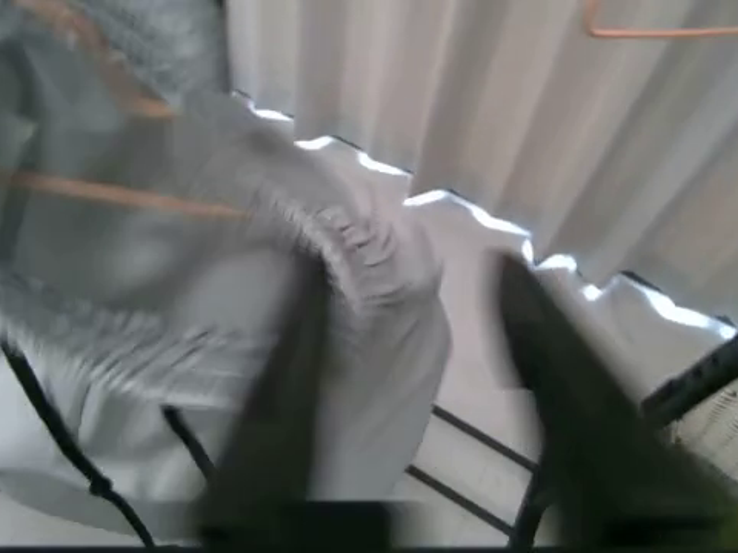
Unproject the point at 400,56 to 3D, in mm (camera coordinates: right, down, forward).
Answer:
(82, -578, 1293)

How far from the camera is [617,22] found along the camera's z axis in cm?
98.7

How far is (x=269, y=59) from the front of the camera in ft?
4.957

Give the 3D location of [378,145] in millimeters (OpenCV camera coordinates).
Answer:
(30, -407, 1536)

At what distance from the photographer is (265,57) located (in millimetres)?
1518

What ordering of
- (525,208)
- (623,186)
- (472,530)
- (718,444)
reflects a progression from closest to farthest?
(718,444) → (472,530) → (623,186) → (525,208)

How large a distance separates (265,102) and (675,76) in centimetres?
118.7

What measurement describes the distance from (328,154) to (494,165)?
53.0 cm

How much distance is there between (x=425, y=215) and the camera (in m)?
1.479

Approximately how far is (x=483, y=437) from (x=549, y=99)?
800 millimetres

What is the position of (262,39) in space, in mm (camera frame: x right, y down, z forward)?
(-321, -710, 1477)

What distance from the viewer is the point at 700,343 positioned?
1.321 m

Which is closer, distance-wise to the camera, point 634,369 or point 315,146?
point 634,369

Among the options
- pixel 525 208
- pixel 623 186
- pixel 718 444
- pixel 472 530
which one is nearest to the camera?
pixel 718 444

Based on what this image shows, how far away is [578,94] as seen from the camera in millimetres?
1132

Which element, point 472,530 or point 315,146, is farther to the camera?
point 315,146

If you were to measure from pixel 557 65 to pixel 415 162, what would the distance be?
0.456 metres

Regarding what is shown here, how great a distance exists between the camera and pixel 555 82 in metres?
1.132

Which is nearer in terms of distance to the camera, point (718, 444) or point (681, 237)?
point (718, 444)

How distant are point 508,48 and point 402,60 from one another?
0.284 meters

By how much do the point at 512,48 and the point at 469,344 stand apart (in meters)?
0.713

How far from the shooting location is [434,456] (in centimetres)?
103.6

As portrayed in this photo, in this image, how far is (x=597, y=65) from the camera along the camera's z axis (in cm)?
107.0
